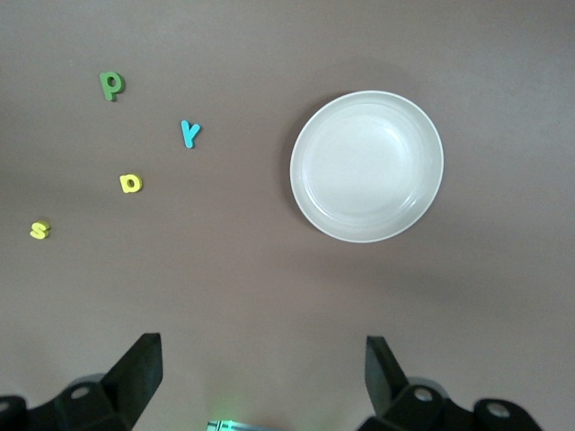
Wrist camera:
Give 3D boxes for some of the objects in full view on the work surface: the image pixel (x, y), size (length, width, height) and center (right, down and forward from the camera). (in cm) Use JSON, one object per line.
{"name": "white plate", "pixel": [367, 166], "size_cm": [19.3, 19.1, 2.0], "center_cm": [10.3, -6.0, 46.0]}

